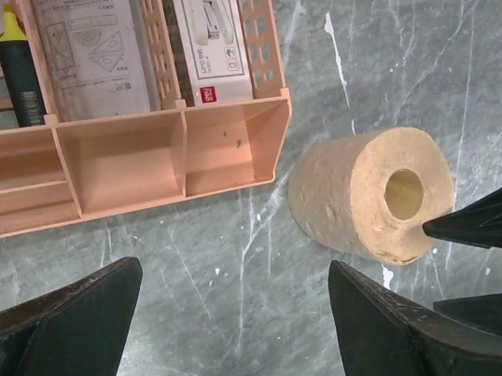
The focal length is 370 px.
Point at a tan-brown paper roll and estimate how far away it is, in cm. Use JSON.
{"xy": [365, 190], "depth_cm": 28.3}
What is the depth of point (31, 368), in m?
0.078
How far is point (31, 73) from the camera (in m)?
0.268
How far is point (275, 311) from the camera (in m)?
0.383
